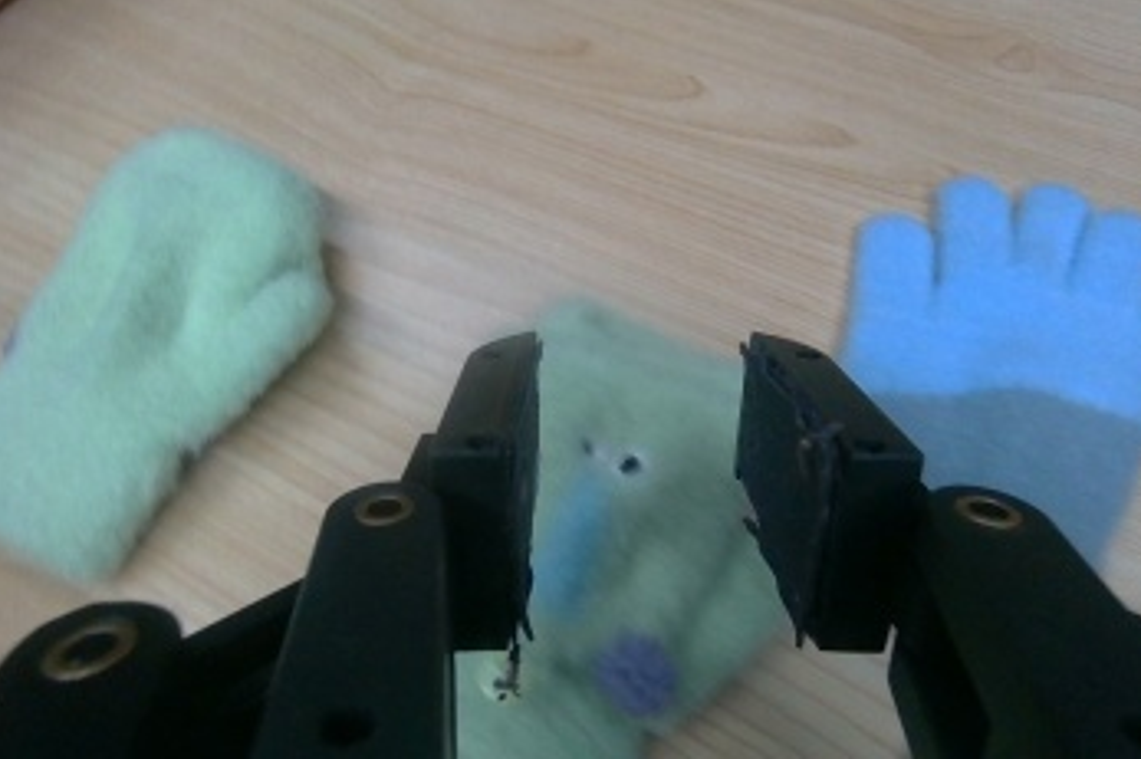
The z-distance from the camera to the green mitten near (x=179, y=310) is 17.8 cm.
